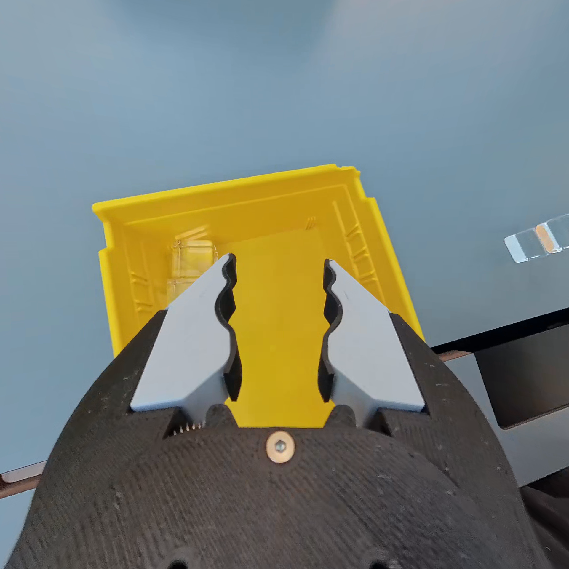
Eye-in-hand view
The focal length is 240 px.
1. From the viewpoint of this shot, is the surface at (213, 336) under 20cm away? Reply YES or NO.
YES
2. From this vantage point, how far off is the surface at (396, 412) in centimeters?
6.1cm
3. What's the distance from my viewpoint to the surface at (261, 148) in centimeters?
30.8cm
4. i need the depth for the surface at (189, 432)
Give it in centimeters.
5.2cm
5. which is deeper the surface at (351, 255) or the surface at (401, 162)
The surface at (401, 162)
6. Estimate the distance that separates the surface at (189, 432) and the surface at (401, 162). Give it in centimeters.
39.1cm
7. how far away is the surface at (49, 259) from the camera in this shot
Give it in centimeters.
25.3cm
